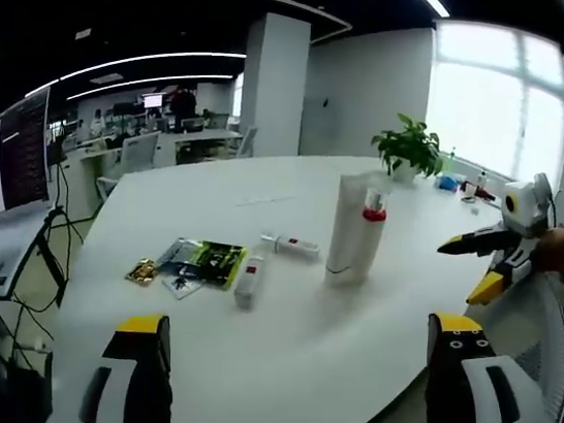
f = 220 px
**Question:** Check whether the distance from the camera to pixel (254, 247) is below 1 meter. Return a boolean.
**Answer:** true

**Question:** From where the camera is, is pixel (156, 133) the more distant one compared to pixel (453, 273)? Return a boolean.
**Answer:** true

**Question:** Check whether the distance from the camera to pixel (248, 110) is below 2 meters. Return a boolean.
**Answer:** false

**Question:** How much distance lies between pixel (453, 273) and pixel (218, 378), point to point (metres)?
**Answer:** Roughly 0.50 meters.

**Question:** Which object has the greater depth, pixel (468, 94) or pixel (388, 52)?
**Answer:** Pixel (388, 52), it's more distant.

**Question:** I'd like the distance from the camera to pixel (218, 378). Measure in metres.
**Answer:** Estimated at 0.19 meters.

